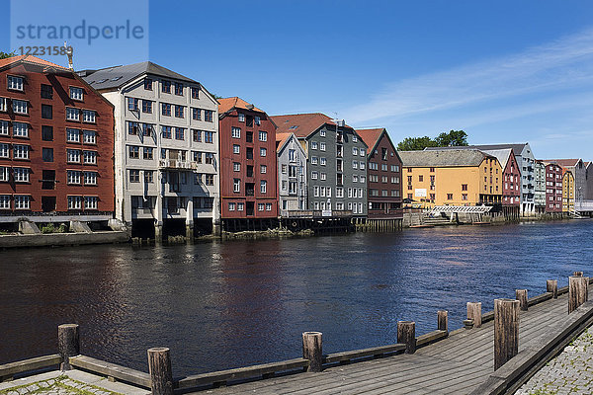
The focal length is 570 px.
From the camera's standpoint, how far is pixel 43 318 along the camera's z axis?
85.6ft

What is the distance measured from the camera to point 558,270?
44.6m

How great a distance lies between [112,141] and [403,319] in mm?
59870

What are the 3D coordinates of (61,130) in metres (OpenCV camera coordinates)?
(-29.33, -8.34, 71.62)

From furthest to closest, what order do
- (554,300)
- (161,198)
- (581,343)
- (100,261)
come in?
(161,198)
(100,261)
(554,300)
(581,343)

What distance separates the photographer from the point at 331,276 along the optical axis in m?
41.3

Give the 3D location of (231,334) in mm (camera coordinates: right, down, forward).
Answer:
(-2603, 5504, 23047)

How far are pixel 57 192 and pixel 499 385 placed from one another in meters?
68.0

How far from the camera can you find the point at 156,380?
37.2ft

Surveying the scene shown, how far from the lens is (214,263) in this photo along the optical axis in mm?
50531

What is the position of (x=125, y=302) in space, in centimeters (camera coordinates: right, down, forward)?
(-915, 562, 3059)

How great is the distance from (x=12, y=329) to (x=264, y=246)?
48.0 m

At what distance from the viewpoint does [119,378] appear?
40.2 feet

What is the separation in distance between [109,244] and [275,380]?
2456 inches

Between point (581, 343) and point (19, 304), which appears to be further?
point (19, 304)

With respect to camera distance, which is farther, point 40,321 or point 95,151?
point 95,151

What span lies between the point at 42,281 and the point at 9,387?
27.9 m

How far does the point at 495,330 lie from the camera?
42.9 ft

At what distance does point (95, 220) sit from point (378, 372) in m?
65.5

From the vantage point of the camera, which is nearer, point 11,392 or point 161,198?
point 11,392

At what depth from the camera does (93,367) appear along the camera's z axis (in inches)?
498

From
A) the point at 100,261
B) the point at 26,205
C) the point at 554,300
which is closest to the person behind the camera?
the point at 554,300

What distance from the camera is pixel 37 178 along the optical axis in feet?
224
